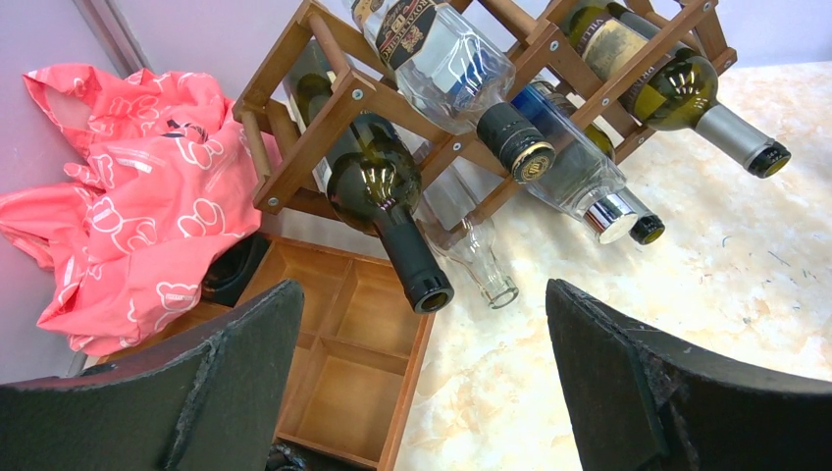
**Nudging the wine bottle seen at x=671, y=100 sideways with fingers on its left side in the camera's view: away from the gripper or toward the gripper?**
away from the gripper

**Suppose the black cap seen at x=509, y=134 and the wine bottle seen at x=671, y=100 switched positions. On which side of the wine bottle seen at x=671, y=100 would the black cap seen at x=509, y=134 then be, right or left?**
right

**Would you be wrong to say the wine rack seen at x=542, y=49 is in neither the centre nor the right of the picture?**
yes

